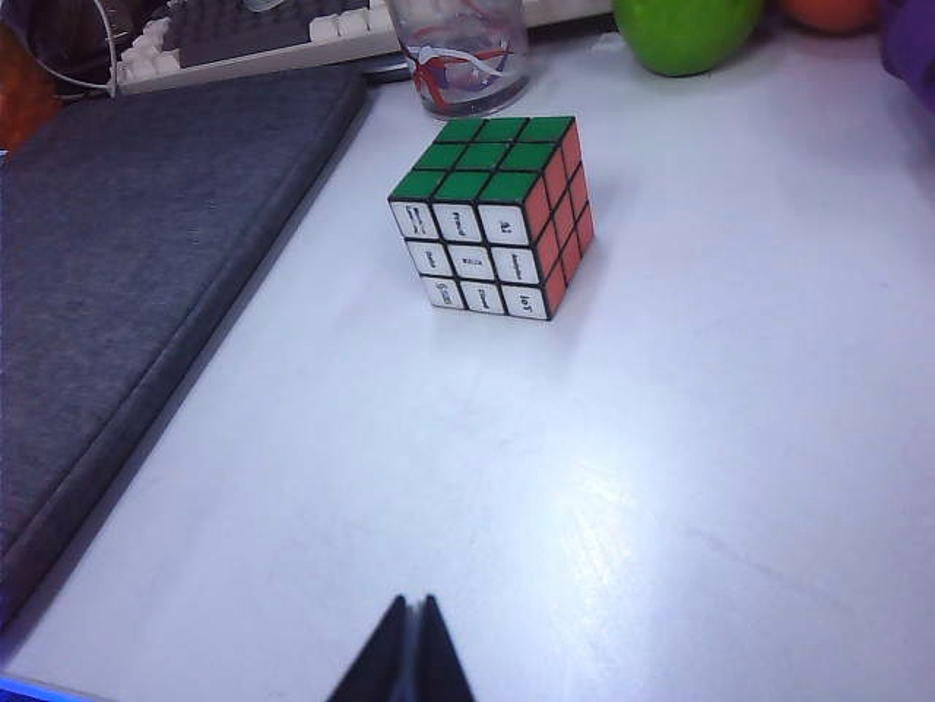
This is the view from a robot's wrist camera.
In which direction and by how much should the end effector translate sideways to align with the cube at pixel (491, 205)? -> right by 1.1 centimeters
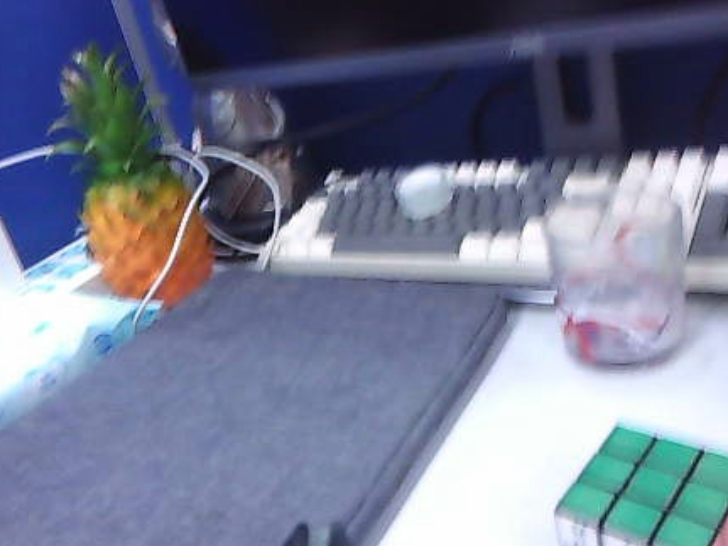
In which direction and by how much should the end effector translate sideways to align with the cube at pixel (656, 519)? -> right by 10.4 centimeters
